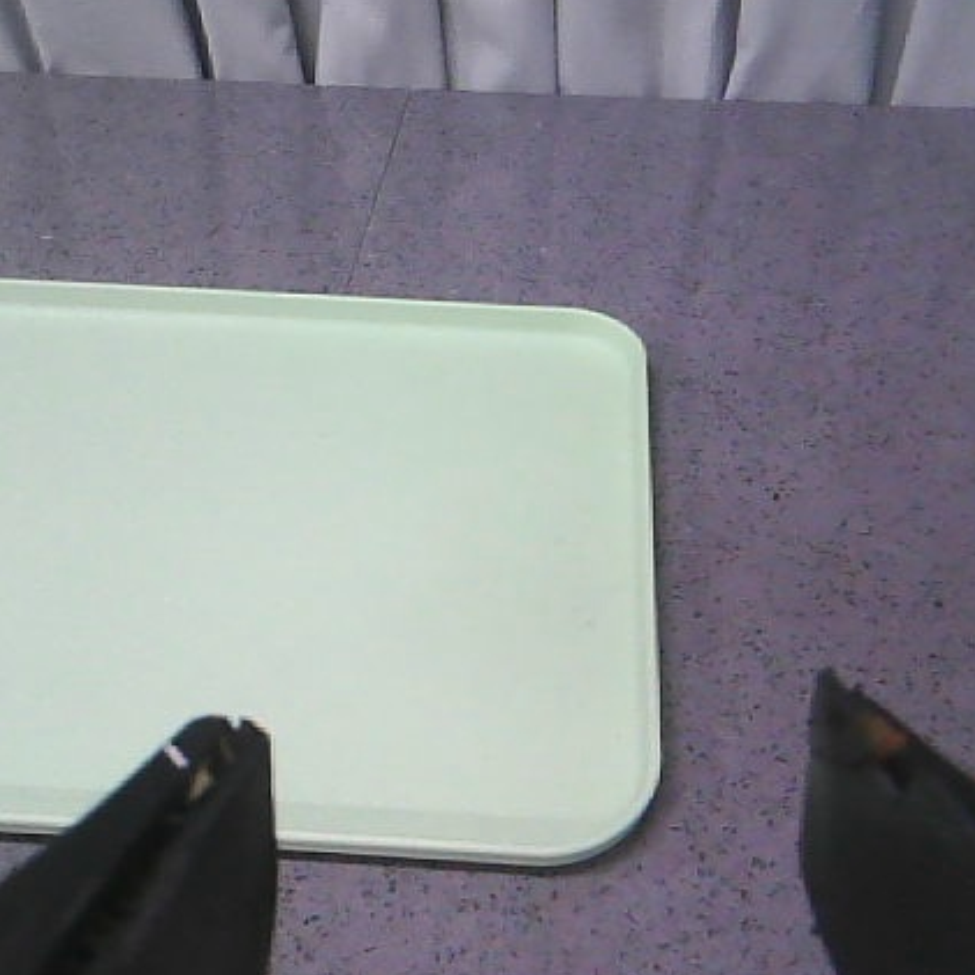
required lateral move for the tray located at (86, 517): left
the tray forward separation from the gripper tips along the approach axis (mm): 284
